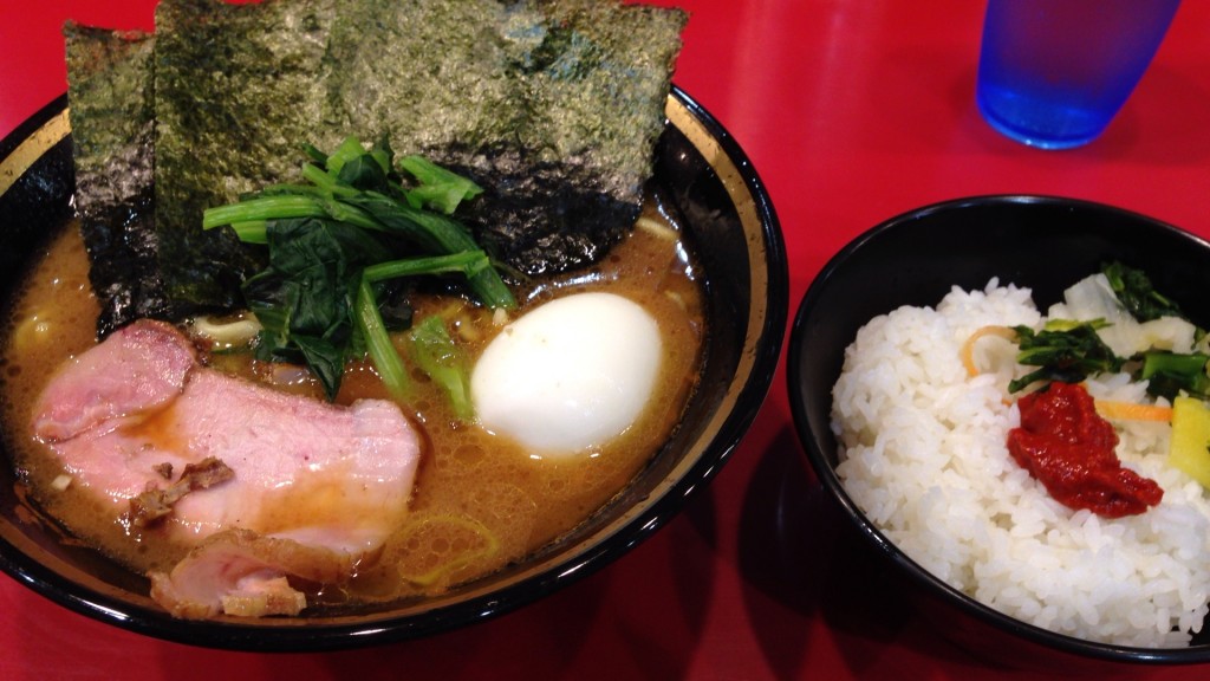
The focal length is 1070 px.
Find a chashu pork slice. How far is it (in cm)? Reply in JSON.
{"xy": [227, 464], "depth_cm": 25.5}
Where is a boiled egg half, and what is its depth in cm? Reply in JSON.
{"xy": [567, 373], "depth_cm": 27.4}
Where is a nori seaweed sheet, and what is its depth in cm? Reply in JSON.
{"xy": [115, 170], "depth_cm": 27.7}
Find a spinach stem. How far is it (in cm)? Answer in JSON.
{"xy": [381, 343], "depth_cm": 27.9}
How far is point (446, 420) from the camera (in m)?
0.274
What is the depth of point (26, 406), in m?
0.269
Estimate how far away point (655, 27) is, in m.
0.298
